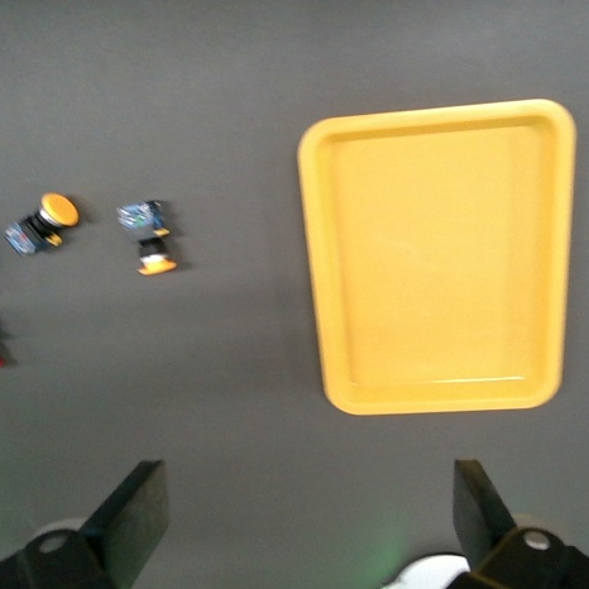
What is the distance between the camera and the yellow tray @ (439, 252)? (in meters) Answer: 0.535 m
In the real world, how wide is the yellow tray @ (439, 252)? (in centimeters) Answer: 26.7 cm
